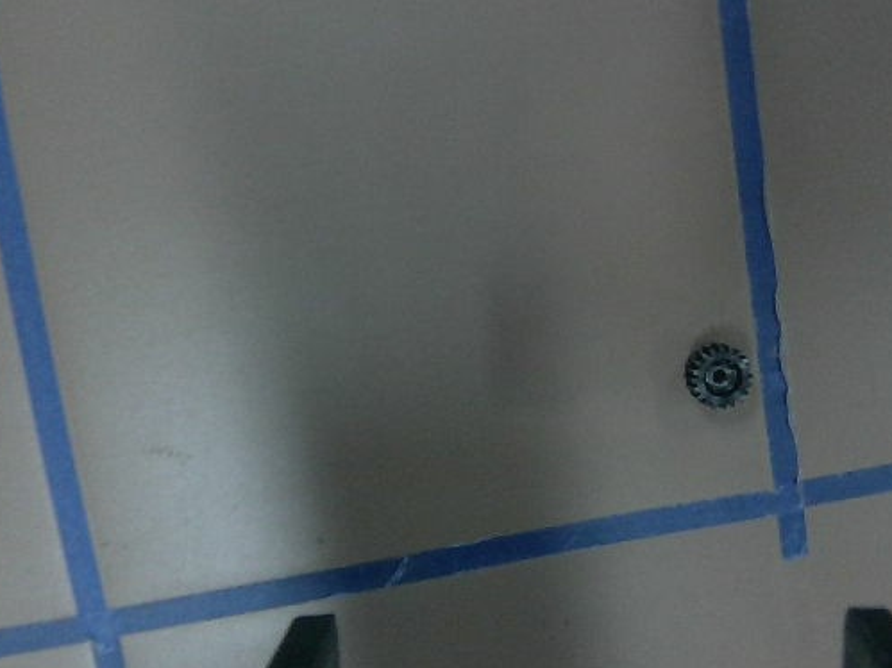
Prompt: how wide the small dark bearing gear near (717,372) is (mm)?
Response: 23 millimetres

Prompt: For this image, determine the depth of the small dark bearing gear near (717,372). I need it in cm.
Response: 28.6 centimetres

